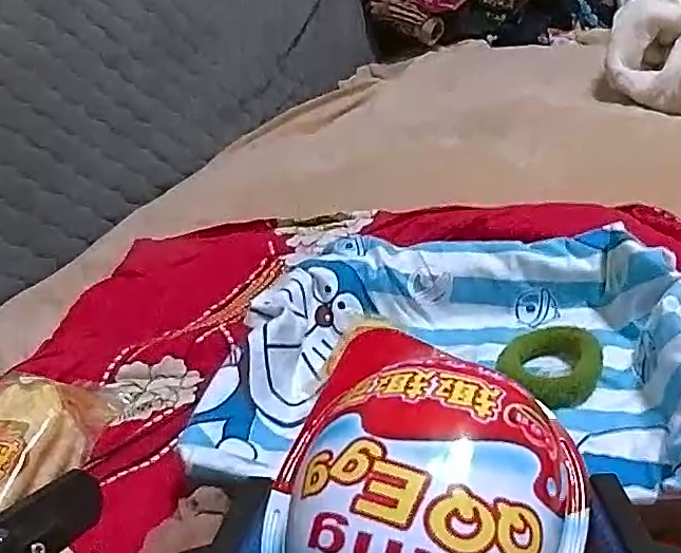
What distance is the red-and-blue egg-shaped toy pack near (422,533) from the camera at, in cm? Close to 7.9 cm.
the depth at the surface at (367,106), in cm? Close to 123.5 cm.
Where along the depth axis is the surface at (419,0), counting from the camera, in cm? Its depth is about 174.1 cm.
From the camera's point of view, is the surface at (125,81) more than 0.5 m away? Yes.
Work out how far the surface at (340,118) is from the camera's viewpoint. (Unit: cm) It's 118.2 cm away.
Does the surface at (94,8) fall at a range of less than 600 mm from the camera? No.
